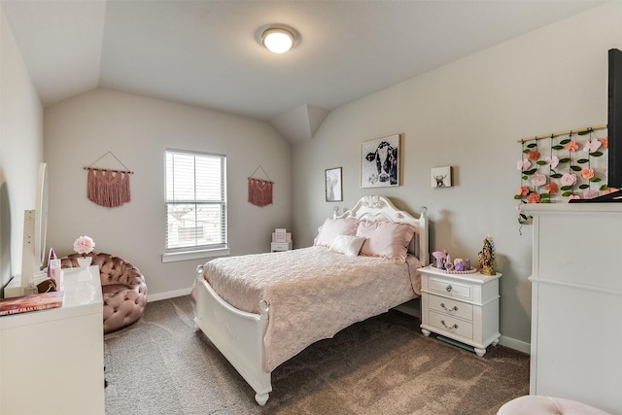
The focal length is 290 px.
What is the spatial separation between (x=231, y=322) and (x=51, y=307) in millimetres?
1192

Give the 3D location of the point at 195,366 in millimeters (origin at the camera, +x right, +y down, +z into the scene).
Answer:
(-896, 1241, 2256)

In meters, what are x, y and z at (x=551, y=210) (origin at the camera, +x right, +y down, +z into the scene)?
(1.12, 0.01, 1.35)

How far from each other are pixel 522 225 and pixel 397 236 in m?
1.06

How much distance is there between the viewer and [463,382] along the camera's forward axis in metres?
2.04

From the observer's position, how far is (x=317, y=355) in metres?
2.43

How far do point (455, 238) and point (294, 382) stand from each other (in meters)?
2.01

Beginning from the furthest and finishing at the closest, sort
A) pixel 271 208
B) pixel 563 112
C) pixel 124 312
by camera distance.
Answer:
1. pixel 271 208
2. pixel 124 312
3. pixel 563 112

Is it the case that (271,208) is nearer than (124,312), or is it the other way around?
(124,312)

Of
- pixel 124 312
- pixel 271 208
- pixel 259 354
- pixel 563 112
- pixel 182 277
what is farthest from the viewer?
pixel 271 208

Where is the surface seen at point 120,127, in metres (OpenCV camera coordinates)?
(-2.35, -0.99, 3.59)

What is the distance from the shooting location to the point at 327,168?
437 cm

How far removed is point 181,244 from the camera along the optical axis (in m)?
4.09

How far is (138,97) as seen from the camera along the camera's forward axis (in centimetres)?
369

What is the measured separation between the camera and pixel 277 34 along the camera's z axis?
2277 mm

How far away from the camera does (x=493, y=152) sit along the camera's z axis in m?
2.63

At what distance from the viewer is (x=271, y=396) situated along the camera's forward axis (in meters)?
1.91

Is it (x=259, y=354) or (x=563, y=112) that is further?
(x=563, y=112)

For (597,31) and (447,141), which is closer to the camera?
(597,31)

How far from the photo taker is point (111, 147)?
3531mm

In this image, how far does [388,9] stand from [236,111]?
109 inches

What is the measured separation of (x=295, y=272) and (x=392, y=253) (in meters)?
1.09

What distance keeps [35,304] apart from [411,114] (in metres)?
3.41
